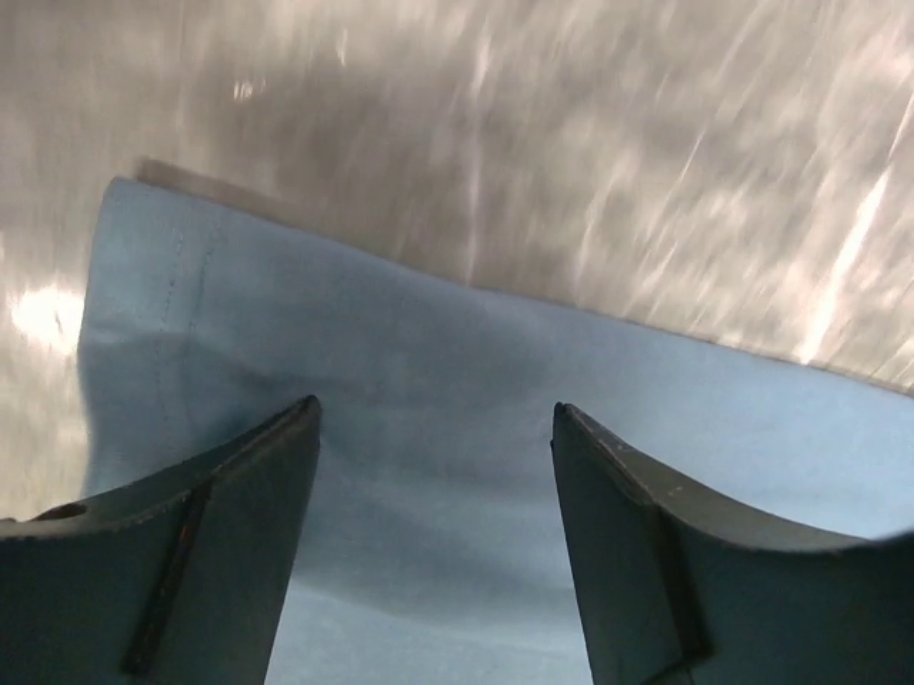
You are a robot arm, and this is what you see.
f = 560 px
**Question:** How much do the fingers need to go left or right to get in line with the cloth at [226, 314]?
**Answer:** 2.0in left.

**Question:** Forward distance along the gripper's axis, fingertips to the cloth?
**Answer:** 0.5in.

